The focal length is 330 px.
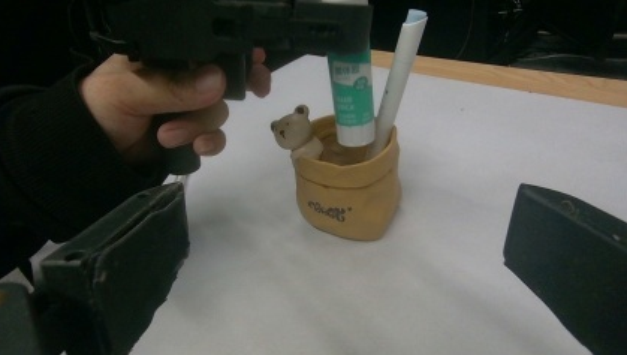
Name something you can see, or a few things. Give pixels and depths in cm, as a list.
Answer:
- small bear (295, 132): 21.6 cm

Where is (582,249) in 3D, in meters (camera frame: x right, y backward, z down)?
(0.056, -0.067, 0.015)

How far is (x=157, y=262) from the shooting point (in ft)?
0.240

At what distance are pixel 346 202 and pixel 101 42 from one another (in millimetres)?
164

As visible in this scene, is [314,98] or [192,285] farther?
[314,98]

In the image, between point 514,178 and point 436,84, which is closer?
point 514,178

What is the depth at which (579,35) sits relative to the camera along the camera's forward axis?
147.0 centimetres

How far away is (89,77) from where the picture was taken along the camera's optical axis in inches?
7.09

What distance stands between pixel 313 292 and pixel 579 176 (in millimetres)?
227

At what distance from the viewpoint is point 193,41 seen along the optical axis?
5.43 inches

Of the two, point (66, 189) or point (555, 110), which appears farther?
point (555, 110)

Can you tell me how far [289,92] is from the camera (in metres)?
0.507

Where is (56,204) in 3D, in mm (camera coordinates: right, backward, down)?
(-149, -186, 16)

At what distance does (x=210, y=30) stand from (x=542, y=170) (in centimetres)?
27.4

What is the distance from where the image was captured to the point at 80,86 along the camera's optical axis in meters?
0.179

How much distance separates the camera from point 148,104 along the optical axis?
0.171 metres

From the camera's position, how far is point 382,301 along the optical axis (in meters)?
0.213

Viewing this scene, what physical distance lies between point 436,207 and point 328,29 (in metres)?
0.169
